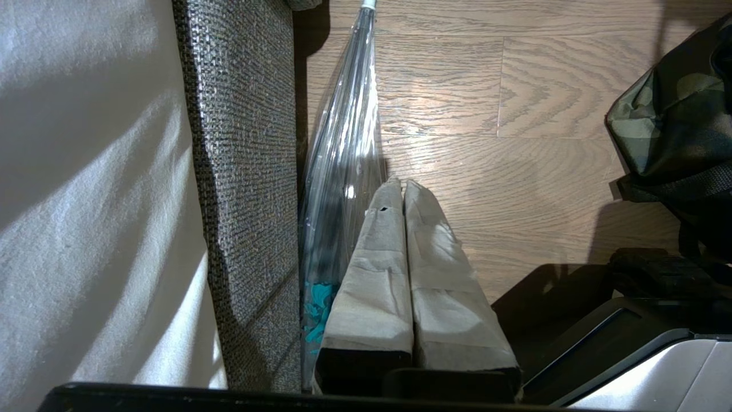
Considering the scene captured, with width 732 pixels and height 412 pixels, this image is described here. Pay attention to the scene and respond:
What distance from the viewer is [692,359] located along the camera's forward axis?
285 mm

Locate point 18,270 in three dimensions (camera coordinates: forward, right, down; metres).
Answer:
(0.108, -0.101, 0.018)

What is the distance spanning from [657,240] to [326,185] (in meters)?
0.48

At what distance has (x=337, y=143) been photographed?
48.7 cm

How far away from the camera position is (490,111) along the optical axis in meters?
0.51

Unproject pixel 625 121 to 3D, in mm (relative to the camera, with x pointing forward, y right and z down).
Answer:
(479, 345, -116)

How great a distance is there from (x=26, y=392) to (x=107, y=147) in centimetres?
8.5

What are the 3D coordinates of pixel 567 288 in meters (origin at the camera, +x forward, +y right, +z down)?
(0.545, 0.304, 0.117)

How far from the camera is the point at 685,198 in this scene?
0.41 m

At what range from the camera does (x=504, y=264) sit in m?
0.54

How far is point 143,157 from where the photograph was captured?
0.528ft

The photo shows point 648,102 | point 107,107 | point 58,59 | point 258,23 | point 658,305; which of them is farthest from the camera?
point 648,102

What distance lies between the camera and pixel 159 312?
170 mm

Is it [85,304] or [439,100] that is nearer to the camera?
[85,304]

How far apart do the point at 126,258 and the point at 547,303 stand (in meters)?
0.56

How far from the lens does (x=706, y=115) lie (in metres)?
0.40

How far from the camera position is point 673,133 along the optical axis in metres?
0.43

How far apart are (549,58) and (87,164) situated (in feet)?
1.75

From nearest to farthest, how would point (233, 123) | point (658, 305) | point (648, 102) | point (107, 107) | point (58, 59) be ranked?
point (58, 59) < point (107, 107) < point (233, 123) < point (658, 305) < point (648, 102)

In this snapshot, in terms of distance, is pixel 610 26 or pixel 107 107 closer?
pixel 107 107

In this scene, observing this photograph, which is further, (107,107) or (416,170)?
(416,170)

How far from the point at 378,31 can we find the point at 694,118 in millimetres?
387

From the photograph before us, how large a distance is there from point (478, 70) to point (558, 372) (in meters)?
0.38
